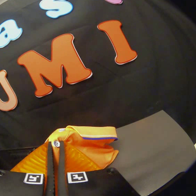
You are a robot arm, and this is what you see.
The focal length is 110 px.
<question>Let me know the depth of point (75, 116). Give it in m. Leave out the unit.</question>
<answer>0.777</answer>
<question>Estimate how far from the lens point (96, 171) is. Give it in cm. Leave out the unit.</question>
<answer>7.4</answer>
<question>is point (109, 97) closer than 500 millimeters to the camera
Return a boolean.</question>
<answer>False</answer>
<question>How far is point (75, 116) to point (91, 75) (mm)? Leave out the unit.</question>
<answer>338</answer>
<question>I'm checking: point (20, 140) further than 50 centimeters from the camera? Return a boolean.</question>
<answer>True</answer>
